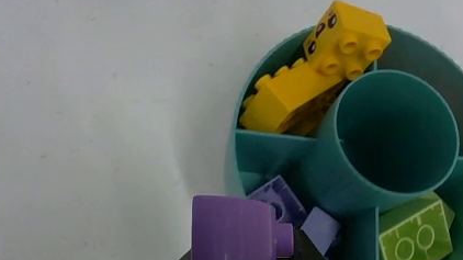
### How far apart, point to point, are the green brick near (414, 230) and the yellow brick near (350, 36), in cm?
Roughly 10.4 cm.

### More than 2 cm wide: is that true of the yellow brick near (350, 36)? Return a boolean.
True

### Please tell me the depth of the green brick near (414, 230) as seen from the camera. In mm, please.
Roughly 225 mm.

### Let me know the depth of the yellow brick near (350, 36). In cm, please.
Roughly 21.1 cm.

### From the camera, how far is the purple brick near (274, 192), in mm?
Roughly 254 mm.

